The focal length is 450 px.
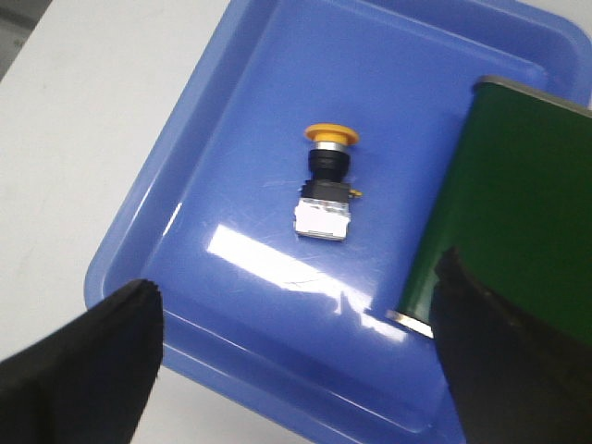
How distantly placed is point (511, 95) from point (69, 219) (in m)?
0.30

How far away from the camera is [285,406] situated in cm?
27.2

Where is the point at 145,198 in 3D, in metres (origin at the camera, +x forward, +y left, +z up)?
(0.302, 0.100, 0.002)

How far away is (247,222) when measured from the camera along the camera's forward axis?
32.5cm

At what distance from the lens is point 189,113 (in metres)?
0.32

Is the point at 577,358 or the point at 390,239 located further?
the point at 390,239

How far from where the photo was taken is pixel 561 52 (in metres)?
0.33

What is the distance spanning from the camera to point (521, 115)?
0.886 ft

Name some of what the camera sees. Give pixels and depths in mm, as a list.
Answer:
- blue tray (421, 166): 331 mm
- button (326, 182): 300 mm

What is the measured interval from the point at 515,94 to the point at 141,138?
0.26 metres

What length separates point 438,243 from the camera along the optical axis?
0.834 ft

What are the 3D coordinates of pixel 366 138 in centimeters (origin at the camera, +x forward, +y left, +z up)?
(33.8, -5.2, 4.7)

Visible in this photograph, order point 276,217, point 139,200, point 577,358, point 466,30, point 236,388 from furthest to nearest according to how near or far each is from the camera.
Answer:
point 466,30, point 276,217, point 139,200, point 236,388, point 577,358

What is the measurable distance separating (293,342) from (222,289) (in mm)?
60

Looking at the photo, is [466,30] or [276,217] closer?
[276,217]

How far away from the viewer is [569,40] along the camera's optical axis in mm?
323

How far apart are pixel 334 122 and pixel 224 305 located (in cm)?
15.5

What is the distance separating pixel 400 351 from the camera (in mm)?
302
